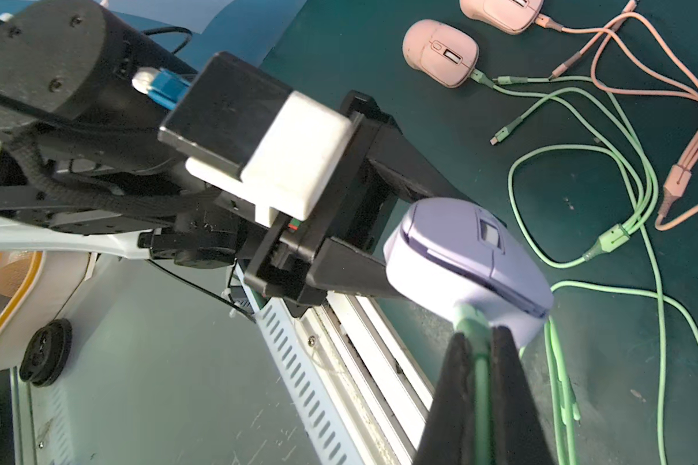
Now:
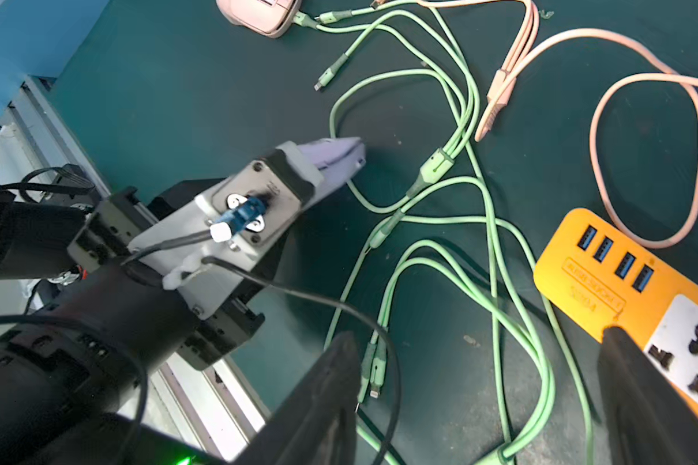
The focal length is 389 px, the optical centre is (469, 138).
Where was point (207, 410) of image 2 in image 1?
[395, 396]
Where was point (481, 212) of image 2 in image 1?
[652, 287]
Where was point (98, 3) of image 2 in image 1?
[278, 19]
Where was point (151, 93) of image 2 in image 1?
hidden
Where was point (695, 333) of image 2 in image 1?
out of view
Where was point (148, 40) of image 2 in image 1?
[330, 65]
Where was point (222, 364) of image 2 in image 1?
[407, 362]
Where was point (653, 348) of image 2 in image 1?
out of view
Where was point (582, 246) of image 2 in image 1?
out of view
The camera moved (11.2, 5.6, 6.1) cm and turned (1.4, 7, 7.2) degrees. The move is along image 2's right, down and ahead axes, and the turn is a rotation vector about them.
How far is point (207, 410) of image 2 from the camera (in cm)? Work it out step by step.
In image 1: (395, 396)
Lens distortion: small, but non-square pixels can throw off triangulation
Estimated depth ≈ 29.2 cm
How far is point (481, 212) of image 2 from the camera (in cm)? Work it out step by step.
In image 1: (652, 287)
Lens distortion: small, but non-square pixels can throw off triangulation
Estimated depth ≈ 26.5 cm
